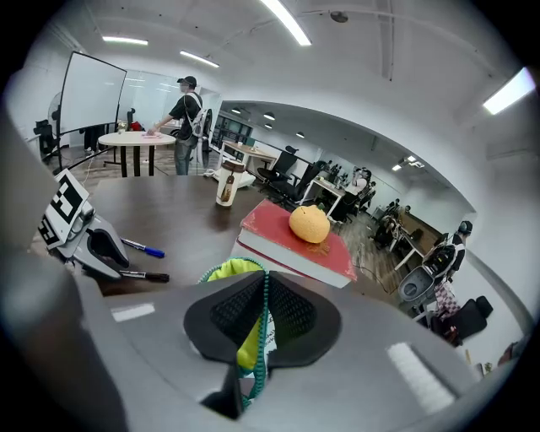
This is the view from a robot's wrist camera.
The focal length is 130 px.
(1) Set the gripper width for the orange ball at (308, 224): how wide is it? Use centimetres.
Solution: It's about 9.7 cm across.
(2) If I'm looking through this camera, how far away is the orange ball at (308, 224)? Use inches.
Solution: The orange ball at (308, 224) sits about 10.5 in away.
